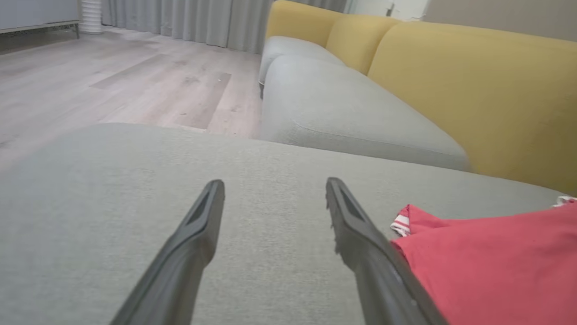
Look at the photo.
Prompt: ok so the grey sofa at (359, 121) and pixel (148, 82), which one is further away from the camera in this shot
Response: pixel (148, 82)

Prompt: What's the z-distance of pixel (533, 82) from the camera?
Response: 67.4 centimeters

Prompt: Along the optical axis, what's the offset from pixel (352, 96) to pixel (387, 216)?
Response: -58.3 centimeters

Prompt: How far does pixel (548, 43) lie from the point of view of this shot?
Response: 69.5 centimeters

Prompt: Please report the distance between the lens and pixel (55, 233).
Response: 21.0 centimeters

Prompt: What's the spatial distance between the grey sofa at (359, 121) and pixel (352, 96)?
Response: 20.7 centimeters

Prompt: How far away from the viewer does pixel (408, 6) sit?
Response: 189.8 centimeters

